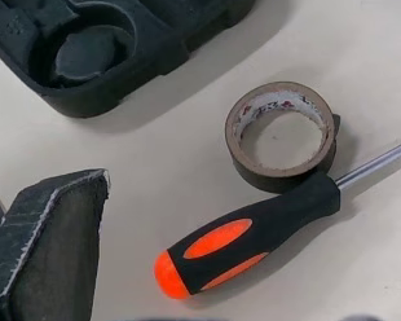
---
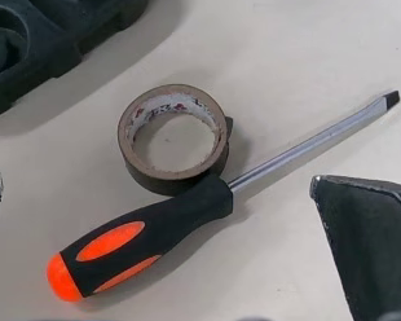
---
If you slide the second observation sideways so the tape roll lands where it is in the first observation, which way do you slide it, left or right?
right

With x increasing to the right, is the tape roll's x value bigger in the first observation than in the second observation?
yes

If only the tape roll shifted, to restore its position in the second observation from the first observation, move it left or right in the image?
left

